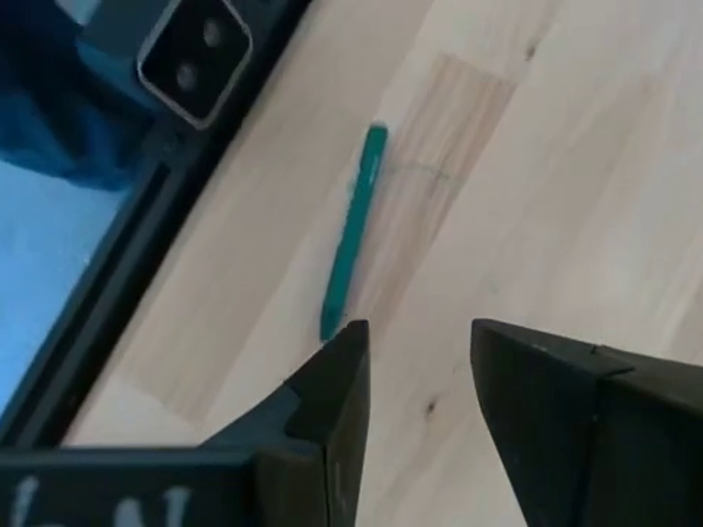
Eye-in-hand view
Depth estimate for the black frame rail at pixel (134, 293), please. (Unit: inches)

8.2 in

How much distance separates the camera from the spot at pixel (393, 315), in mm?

184 mm

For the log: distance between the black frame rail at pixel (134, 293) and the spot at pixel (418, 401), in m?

0.128 m

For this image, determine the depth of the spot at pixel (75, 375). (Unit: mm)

206 mm

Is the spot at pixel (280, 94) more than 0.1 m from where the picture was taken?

yep

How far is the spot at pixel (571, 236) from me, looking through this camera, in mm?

174 mm

